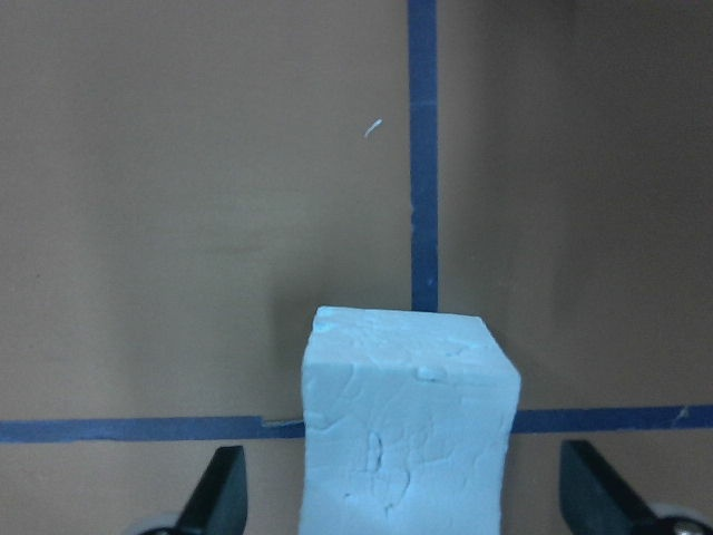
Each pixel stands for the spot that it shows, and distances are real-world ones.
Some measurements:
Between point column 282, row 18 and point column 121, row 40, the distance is 5.6 cm.
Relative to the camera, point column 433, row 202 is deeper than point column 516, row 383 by 4.9 cm.
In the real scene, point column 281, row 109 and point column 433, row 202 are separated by 6.3 cm, point to point.
